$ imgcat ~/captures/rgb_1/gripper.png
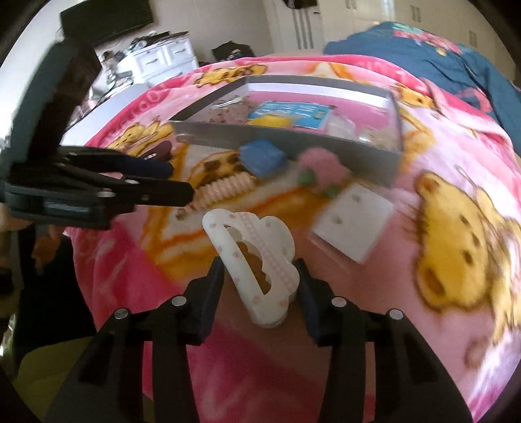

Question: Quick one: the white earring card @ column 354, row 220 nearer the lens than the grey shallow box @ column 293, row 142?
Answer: yes

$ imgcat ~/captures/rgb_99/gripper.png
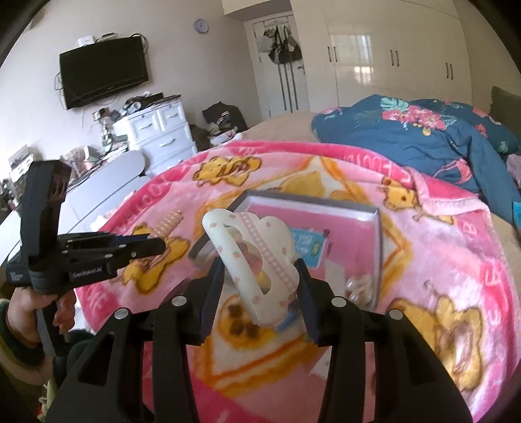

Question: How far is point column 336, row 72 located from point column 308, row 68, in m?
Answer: 0.364 m

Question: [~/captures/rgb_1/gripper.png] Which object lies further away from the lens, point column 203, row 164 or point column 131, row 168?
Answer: point column 203, row 164

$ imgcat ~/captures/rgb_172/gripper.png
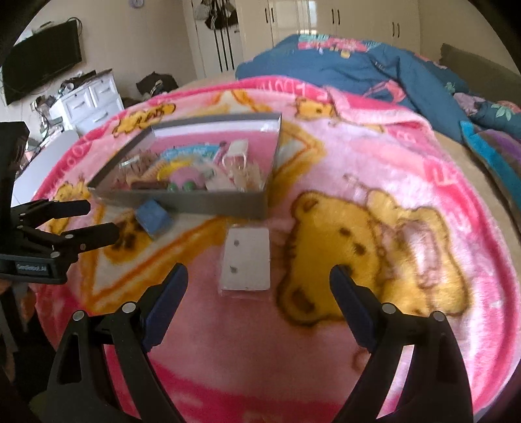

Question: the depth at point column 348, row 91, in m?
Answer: 0.442 m

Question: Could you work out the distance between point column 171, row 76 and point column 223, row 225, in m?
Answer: 2.442 m

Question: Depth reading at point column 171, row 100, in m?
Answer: 0.615 m

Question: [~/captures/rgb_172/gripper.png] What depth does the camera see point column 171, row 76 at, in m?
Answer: 1.758 m

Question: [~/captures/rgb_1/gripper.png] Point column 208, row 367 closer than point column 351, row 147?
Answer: yes

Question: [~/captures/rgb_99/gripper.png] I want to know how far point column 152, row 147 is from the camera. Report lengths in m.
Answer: 1.277 m

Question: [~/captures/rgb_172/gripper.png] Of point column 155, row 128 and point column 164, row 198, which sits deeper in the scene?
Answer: point column 155, row 128

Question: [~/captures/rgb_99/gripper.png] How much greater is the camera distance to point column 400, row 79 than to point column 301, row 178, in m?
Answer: 0.989 m

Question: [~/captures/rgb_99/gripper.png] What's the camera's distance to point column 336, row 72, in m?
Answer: 1.898 m

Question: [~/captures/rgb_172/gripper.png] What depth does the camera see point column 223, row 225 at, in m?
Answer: 0.213 m

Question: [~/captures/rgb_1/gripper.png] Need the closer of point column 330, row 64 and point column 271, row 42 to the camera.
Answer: point column 330, row 64

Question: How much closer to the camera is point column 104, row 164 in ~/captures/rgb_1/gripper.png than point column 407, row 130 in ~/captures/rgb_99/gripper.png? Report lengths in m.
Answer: 0.281 m

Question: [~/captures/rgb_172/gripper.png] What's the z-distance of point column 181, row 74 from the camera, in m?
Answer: 2.336 m

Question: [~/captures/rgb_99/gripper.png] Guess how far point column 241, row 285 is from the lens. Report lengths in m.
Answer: 0.097 m

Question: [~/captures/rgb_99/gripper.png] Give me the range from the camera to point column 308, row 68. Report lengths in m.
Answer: 2.009 m

